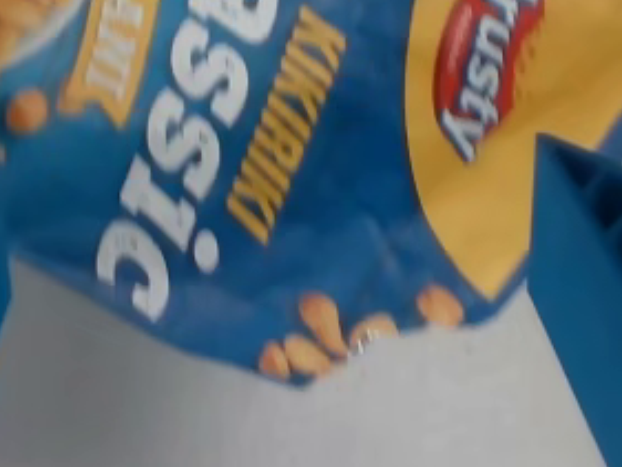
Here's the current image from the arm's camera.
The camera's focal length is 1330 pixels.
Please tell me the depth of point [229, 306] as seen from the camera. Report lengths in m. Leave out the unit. 0.312
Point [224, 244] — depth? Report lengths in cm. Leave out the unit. 30.7
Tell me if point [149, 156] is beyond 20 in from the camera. no
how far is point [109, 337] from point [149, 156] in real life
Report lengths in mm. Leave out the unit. 60
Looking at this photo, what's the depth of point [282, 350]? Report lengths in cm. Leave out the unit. 31.4
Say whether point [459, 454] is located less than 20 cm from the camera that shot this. no
